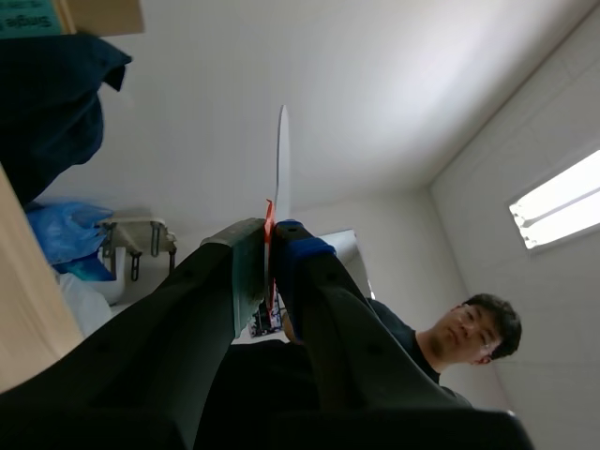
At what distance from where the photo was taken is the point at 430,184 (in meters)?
2.618

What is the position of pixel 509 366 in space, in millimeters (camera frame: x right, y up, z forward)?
(1233, -866, 2193)

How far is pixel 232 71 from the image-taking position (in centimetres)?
124.7

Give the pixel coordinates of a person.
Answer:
(460,328)

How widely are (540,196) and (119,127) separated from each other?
1871 millimetres

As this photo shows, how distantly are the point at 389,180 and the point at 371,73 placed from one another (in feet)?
3.600

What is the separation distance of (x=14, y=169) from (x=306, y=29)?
0.906 meters

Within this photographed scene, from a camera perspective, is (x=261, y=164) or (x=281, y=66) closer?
(x=281, y=66)

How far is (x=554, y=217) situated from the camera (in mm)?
1673

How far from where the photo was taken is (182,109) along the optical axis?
4.478 feet

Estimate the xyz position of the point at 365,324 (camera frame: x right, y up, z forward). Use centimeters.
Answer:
(1.2, -2.0, 7.2)

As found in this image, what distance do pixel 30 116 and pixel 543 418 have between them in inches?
101.92

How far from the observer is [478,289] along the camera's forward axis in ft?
7.678

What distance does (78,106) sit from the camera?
55.9 centimetres

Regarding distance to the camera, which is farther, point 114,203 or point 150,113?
point 114,203

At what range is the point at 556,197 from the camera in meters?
1.640

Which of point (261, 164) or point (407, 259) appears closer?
point (261, 164)

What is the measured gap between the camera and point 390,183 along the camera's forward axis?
246.0 cm
